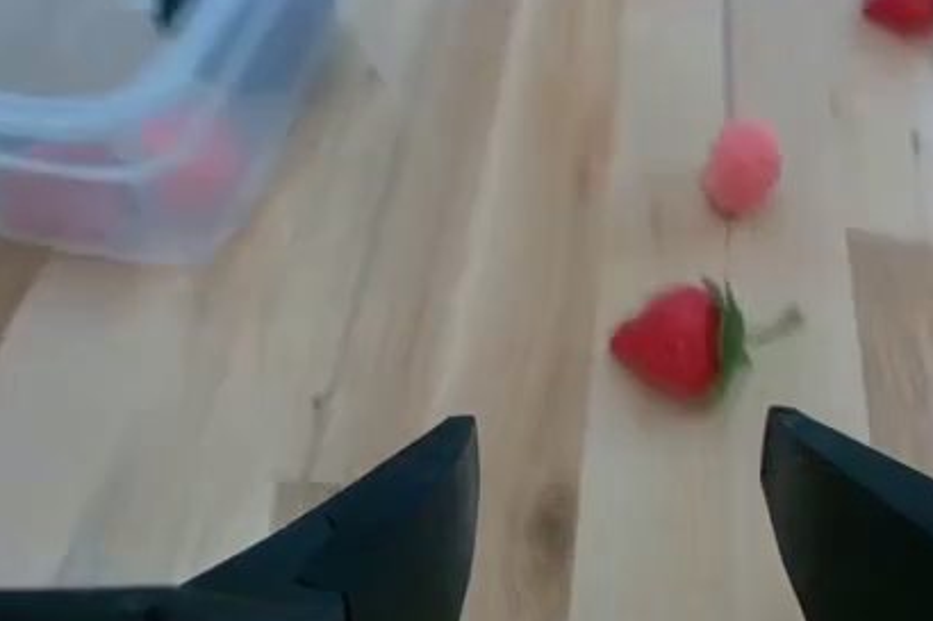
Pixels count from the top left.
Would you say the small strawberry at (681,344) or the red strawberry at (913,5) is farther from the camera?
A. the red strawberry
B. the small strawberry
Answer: A
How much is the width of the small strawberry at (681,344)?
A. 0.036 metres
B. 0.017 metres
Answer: A
